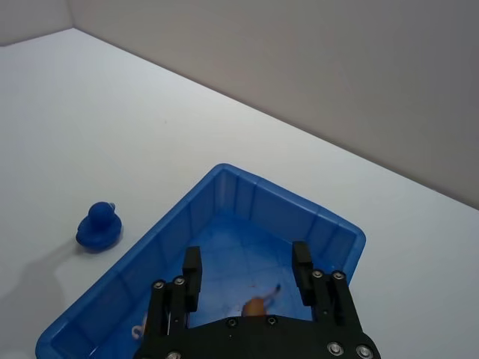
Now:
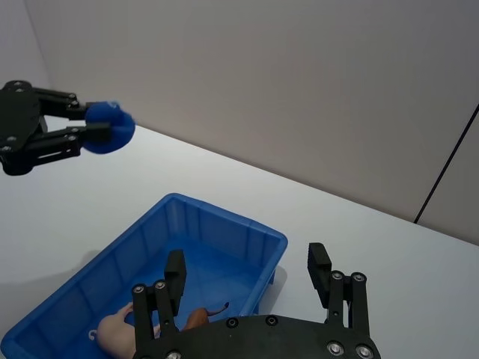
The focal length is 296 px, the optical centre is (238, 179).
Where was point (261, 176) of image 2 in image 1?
[315, 143]
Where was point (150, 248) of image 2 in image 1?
[195, 226]
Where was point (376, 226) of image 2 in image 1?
[451, 217]
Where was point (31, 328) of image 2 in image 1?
[69, 328]
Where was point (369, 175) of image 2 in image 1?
[452, 156]
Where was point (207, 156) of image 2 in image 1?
[252, 114]
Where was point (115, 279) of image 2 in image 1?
[157, 263]
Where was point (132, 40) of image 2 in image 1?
out of view
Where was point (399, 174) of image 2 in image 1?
out of view
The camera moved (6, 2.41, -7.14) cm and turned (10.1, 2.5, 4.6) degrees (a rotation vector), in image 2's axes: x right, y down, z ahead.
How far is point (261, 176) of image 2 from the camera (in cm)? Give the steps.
In image 1: (315, 143)
Lens distortion: small
Corrected for the turn = (315, 143) rotated by (-10.1, -2.5, -4.6) degrees = (300, 190)
Parallax in x = 300 − 261 = 39 px
Pixels from centre = 300 − 238 = 62 px
Depth = (focal length × move right − pixels from centre × move ahead) / parallax = (296 × 6 − 62 × (-7.14)) / 39 = (1776 − (-442.68)) / 39 = 2218.68 / 39 = 56.9 cm
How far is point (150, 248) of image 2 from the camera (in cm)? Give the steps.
In image 1: (195, 226)
Lens distortion: small
Corrected for the turn = (195, 226) rotated by (-10.1, -2.5, -4.6) degrees = (186, 286)
Parallax in y = 286 − 248 = 38 px
Pixels from centre = 286 − 179 = 107 px
Depth = (focal length × move down − pixels from centre × move ahead) / parallax = (296 × 2.41 − 107 × (-7.14)) / 38 = (713.36 − (-763.98)) / 38 = 1477.34 / 38 = 38.9 cm
